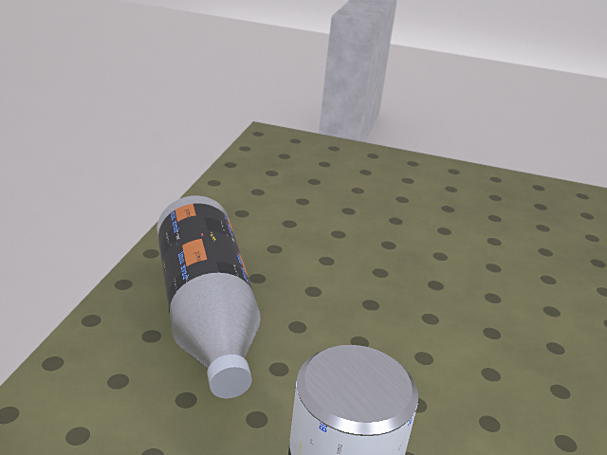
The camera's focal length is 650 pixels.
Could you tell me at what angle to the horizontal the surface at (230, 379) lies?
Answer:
90°
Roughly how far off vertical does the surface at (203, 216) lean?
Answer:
84°
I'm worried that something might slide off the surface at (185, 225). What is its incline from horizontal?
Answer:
23°
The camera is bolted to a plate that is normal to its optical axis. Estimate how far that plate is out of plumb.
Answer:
31°
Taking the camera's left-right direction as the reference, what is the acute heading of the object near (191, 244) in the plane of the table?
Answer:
75°
